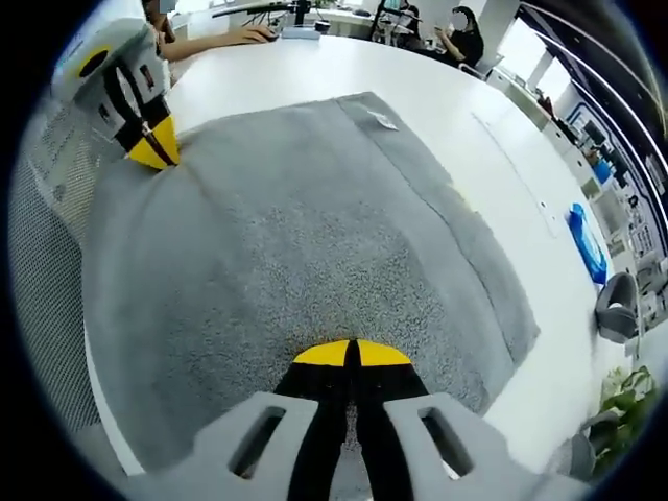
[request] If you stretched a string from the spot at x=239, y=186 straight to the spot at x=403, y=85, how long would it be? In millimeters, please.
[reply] 347
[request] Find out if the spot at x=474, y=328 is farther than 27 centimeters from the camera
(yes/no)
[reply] No
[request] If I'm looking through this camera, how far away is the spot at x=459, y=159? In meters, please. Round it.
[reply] 0.23
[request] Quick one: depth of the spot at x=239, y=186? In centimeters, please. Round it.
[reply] 15
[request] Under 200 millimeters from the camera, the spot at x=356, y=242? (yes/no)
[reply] Yes
